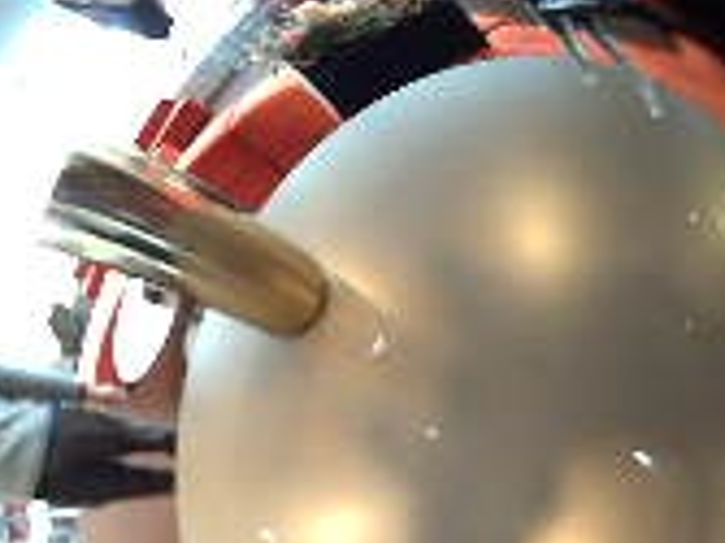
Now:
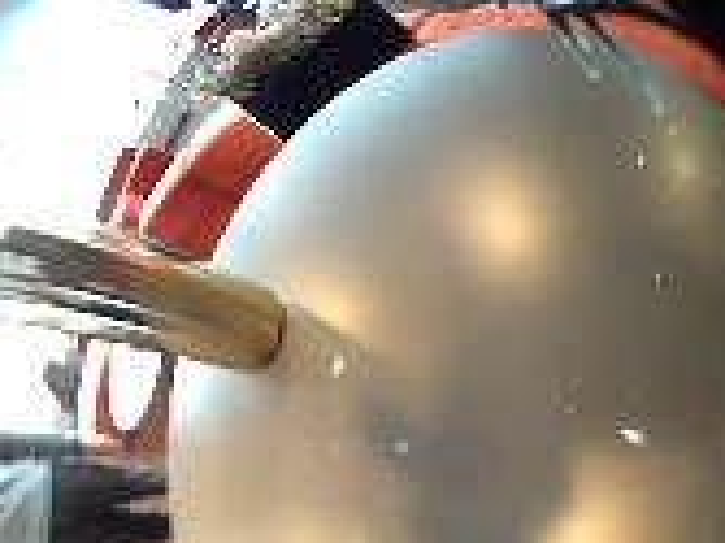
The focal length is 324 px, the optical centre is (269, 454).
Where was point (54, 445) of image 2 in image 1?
[58, 388]
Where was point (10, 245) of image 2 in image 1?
[66, 169]
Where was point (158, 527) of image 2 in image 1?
[155, 483]
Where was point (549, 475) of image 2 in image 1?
[557, 481]
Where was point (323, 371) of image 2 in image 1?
[359, 348]
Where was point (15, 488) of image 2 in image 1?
[13, 427]
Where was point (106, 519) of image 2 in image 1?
[101, 468]
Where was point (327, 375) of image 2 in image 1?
[364, 353]
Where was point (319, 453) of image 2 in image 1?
[339, 428]
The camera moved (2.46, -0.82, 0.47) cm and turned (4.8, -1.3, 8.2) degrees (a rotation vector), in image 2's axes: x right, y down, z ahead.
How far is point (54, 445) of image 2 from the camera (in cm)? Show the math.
Match in image 1: (58, 388)
Lens distortion: too large to triangulate
Estimated depth ≈ 95.2 cm
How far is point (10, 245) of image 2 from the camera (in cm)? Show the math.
Match in image 1: (66, 169)
Lens distortion: too large to triangulate
Estimated depth ≈ 17.4 cm
